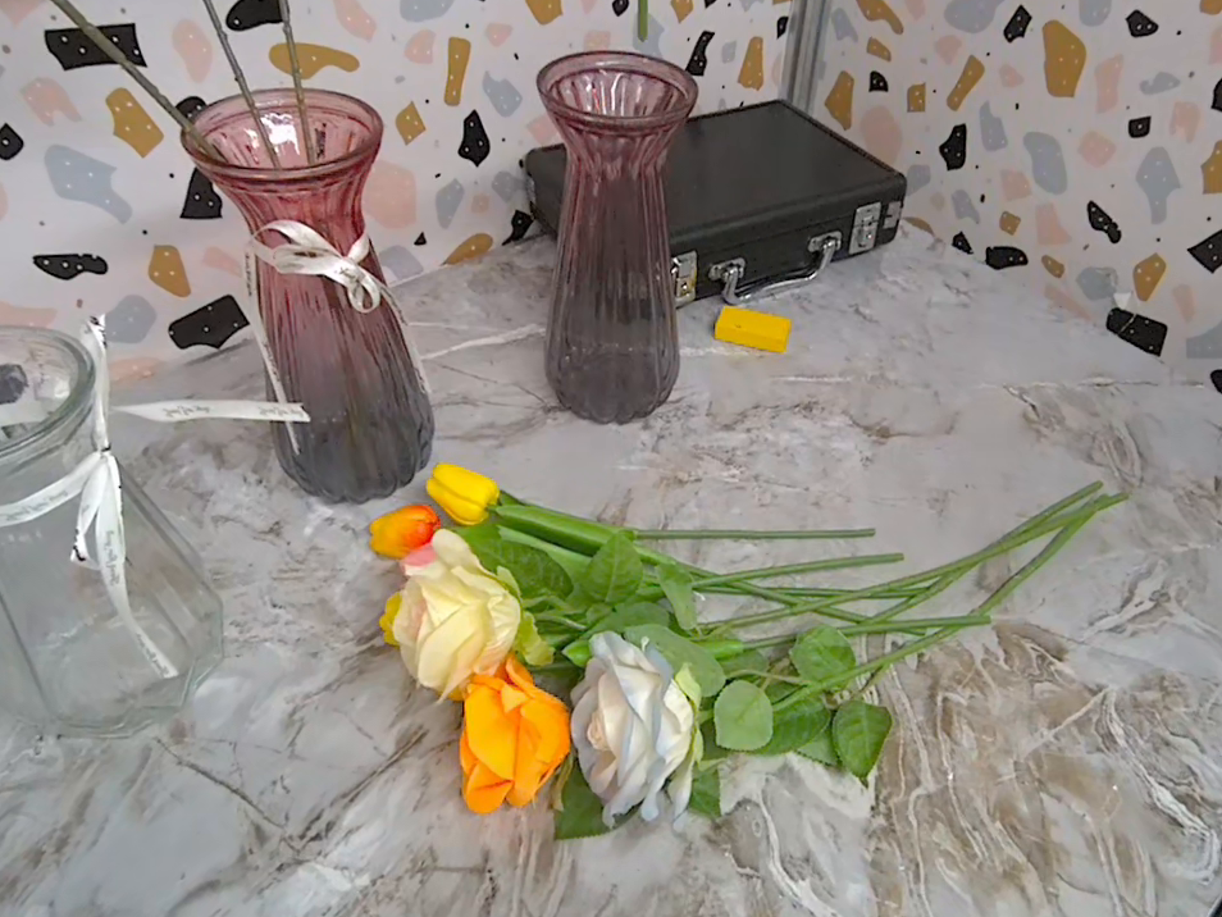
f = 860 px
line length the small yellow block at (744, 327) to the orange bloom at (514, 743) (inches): 15.8
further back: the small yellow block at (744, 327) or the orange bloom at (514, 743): small yellow block
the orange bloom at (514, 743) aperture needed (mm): 51
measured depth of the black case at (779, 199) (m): 0.743
